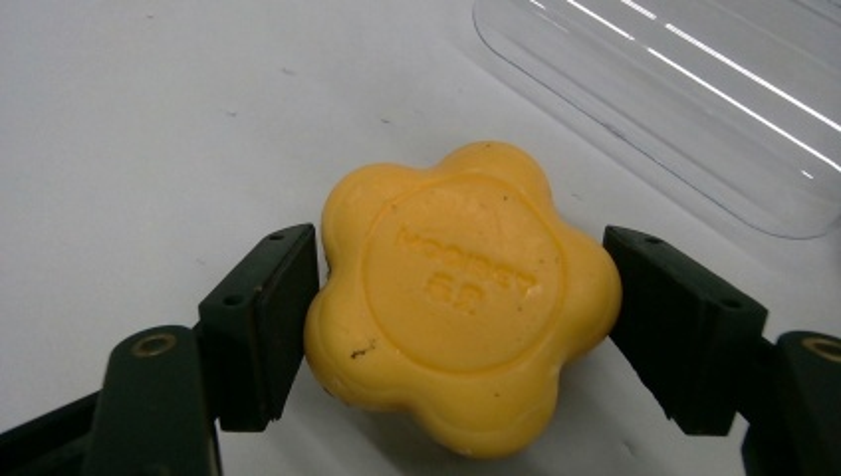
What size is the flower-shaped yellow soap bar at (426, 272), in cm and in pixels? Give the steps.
Physical span ~ 5.0 cm
Opposite edges: (324, 227), (591, 346)
Span in pixels = sqrt((591 - 324)**2 + (346 - 227)**2) = 292 px
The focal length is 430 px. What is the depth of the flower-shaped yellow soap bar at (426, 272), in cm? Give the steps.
Distance = focal length * physical span / span in pixels = 430 * 5.0 / 292 = 7.4 cm
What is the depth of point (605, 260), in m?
0.073
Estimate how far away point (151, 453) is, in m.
0.046
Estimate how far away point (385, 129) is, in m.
0.129
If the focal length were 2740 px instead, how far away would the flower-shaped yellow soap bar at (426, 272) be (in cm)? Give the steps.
Distance = focal length * physical span / span in pixels = 2740 * 5.0 / 292 = 46.9 cm
